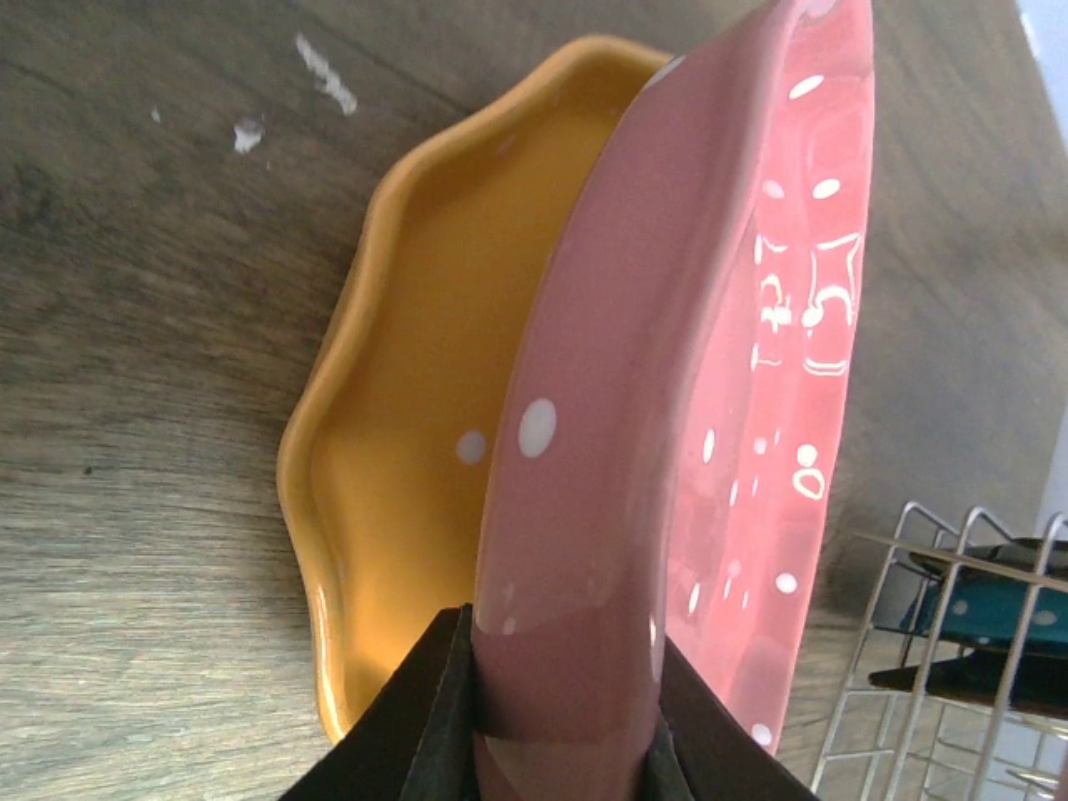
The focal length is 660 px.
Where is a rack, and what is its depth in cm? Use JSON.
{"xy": [925, 746], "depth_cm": 48.8}
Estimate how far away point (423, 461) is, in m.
0.139
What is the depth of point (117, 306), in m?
0.105
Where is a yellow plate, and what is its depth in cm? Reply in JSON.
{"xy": [387, 443], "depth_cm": 13.4}
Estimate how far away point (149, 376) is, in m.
0.109
